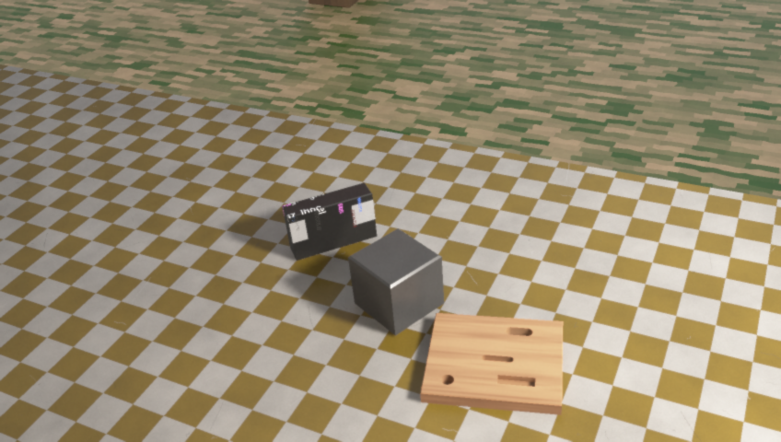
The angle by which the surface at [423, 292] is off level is 90 degrees.
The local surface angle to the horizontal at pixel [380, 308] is 90 degrees.
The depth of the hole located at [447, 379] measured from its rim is 0.8 cm.
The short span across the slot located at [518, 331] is 0.7 cm.
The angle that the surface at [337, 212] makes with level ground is 90 degrees.
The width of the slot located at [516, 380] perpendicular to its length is 0.7 cm.
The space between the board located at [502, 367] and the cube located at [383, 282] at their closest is 0.9 cm.
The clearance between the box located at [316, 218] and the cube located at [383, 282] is 5.4 cm.
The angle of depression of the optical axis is 37 degrees.
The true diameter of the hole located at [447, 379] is 0.9 cm.
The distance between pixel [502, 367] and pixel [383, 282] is 9.6 cm.
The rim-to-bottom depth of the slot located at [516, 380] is 0.4 cm.
